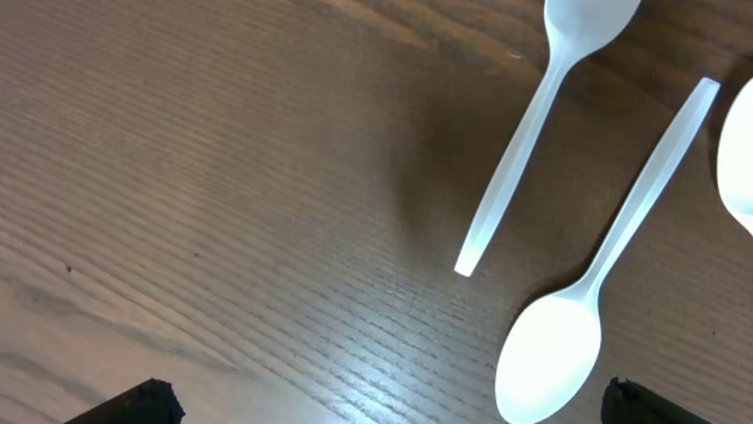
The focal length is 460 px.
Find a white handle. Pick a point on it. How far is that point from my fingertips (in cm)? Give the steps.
Where the fingertips would meet: pixel (380, 407), depth ≈ 9.5 cm
White handle: pixel (666, 157), depth ≈ 19.5 cm
Forward = object depth - fingertip depth = 19.5 - 9.5 = 10.0 cm
Right of the fingertips ≈ 12.2 cm
Down from the fingertips ≈ -7.1 cm
Total distance = √(forward² + right² + down²) = √(10.0² + 12.2² + (-7.1)²) = 17.3 cm
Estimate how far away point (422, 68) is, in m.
0.21
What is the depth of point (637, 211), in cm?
19.7
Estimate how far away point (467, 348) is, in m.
0.21
